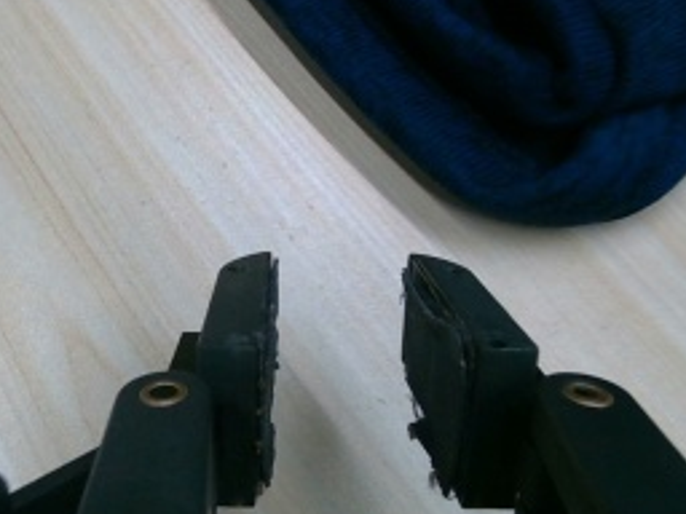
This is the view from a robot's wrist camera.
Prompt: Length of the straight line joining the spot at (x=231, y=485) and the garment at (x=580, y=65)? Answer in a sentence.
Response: The direct distance between the spot at (x=231, y=485) and the garment at (x=580, y=65) works out to 5.3 inches.

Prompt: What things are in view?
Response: Dark blue fabric, black gripper fingers, light wood-grain surface.

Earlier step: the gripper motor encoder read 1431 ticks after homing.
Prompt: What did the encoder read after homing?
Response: 1431 ticks

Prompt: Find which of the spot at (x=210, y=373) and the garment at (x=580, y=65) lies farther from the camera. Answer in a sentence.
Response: Of the spot at (x=210, y=373) and the garment at (x=580, y=65), the more remote from the camera is the garment at (x=580, y=65).

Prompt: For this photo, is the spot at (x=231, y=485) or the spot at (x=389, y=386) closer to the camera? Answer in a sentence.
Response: Between the spot at (x=231, y=485) and the spot at (x=389, y=386), the one closer to the camera is the spot at (x=231, y=485).

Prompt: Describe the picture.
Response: A black two-fingered gripper with worn pads is over a pale wood-grain surface, with a bundle of dark blue fabric at the upper right.

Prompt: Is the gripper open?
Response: Yes, there is a gap between its two fingers.

